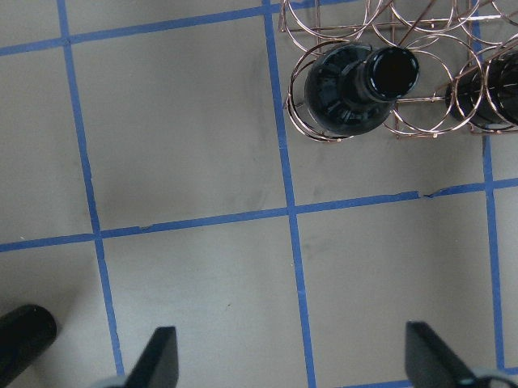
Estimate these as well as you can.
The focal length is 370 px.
left/right distance from the fingertips to the near-black wine bottle near <357, 81>
Answer in cm. Number only. Count right as positive. +4.5
How far is the near-black wine bottle near <357, 81> beyond where the jaws currently end, along the gripper axis, in cm? Number only. 7.2
